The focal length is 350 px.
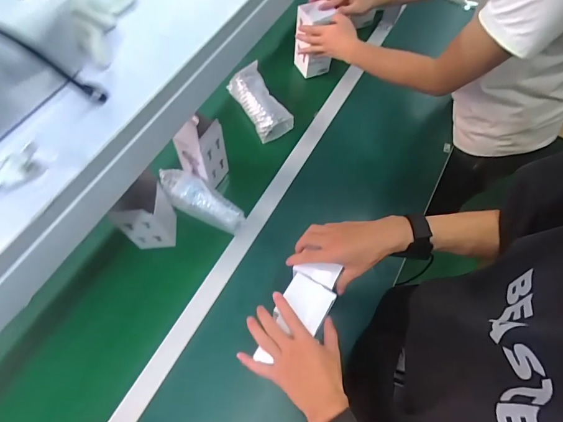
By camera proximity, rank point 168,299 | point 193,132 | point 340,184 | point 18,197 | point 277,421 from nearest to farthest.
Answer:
1. point 18,197
2. point 193,132
3. point 277,421
4. point 168,299
5. point 340,184

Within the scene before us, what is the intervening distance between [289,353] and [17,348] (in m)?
0.516

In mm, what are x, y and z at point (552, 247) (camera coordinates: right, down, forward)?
(224, 31, 287)

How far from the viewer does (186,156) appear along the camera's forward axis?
0.687 meters

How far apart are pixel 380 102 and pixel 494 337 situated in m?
0.758

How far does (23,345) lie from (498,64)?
39.05 inches

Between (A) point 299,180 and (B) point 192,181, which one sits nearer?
(B) point 192,181

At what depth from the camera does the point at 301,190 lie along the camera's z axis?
0.817 metres

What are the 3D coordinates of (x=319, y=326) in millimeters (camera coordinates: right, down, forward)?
(57, 172, 514)

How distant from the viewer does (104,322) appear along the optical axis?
0.721 m

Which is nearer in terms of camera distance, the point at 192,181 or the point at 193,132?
the point at 193,132

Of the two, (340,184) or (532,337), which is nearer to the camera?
(532,337)

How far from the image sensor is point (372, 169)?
0.916 meters

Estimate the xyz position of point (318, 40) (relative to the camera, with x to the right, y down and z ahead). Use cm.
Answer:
(8.9, -41.0, 83.3)

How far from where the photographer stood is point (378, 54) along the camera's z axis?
27.21 inches

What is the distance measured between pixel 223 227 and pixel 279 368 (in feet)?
1.069

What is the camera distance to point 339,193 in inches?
34.37

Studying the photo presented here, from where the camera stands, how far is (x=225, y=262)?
711 millimetres

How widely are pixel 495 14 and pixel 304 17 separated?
1.379 feet

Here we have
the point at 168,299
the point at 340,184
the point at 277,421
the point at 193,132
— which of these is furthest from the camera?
the point at 340,184

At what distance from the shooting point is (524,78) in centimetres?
64.9

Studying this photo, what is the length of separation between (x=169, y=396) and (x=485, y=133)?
849mm

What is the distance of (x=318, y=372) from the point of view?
448 mm
